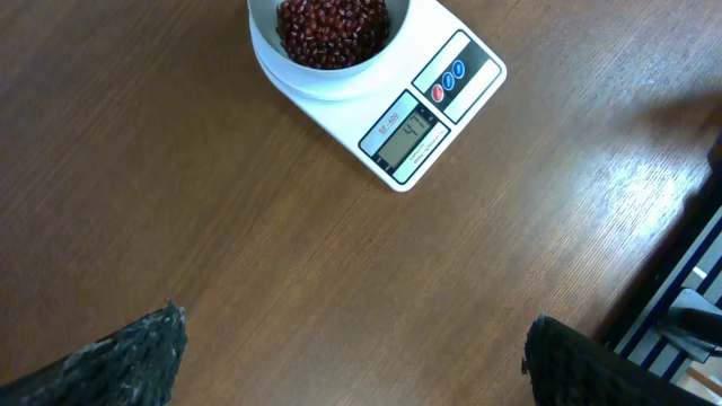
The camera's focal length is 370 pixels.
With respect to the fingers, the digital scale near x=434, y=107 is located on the right.
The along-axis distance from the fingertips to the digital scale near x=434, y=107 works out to 263 mm.
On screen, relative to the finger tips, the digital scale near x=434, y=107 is higher.
